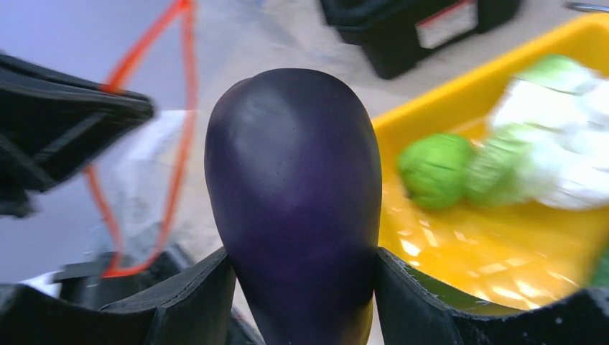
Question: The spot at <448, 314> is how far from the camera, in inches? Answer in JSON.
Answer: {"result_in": 2.7}

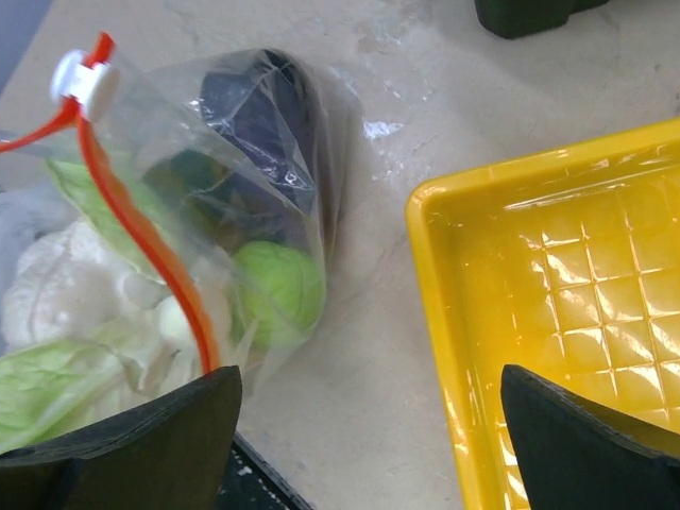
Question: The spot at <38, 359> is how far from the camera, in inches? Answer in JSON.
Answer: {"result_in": 7.1}

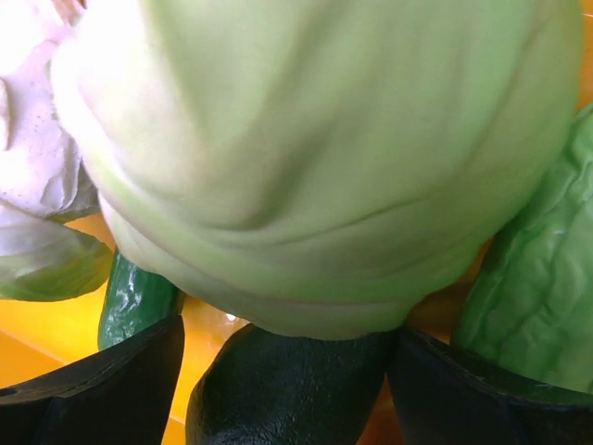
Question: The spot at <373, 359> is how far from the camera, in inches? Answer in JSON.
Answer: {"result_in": 4.5}

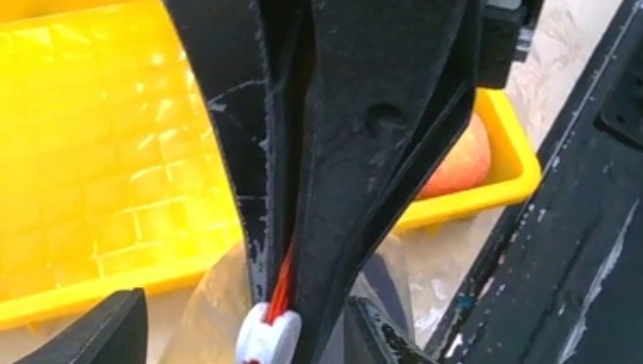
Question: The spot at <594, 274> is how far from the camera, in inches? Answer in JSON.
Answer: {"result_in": 19.3}

